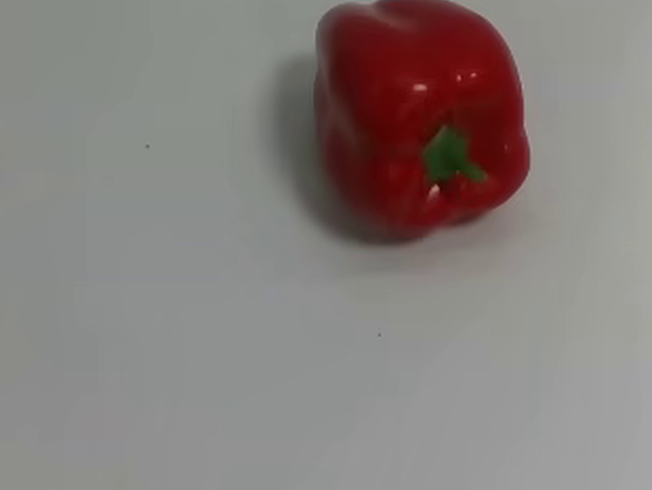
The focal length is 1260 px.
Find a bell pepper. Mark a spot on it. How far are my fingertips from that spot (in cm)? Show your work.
Where the fingertips would meet: at (400, 470), depth ~ 12.0 cm
Bell pepper: at (419, 99), depth ~ 41.7 cm
Forward = object depth - fingertip depth = 41.7 - 12.0 = 29.7 cm
Right of the fingertips ~ 1.8 cm
Down from the fingertips ~ -4.6 cm
Straight-line distance = sqrt(forward**2 + right**2 + down**2) = sqrt(29.7**2 + 1.8**2 + (-4.6)**2) = 30.1 cm
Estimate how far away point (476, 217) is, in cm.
46.6
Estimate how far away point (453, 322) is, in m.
0.44
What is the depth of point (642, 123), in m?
0.50
